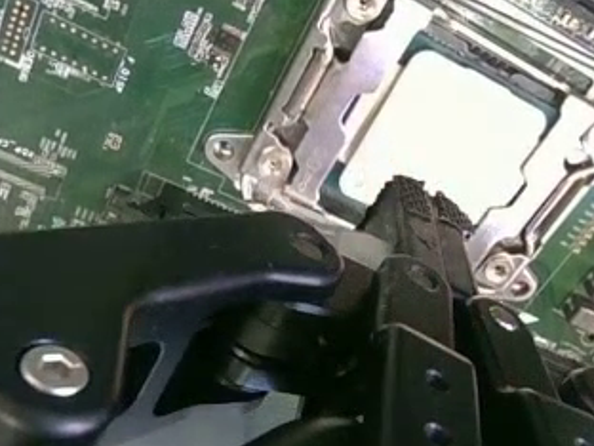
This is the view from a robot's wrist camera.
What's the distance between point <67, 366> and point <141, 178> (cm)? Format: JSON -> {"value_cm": 13.5}
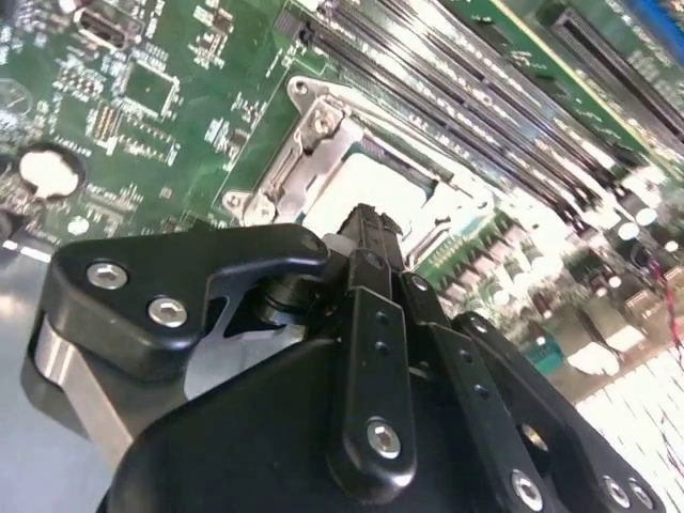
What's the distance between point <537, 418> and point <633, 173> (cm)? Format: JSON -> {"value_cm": 13.0}
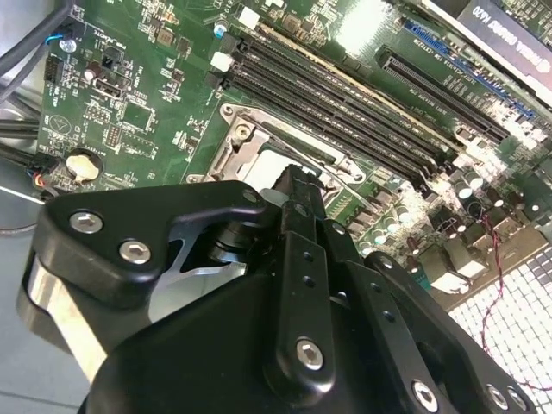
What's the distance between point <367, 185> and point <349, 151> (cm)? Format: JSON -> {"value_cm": 3.0}
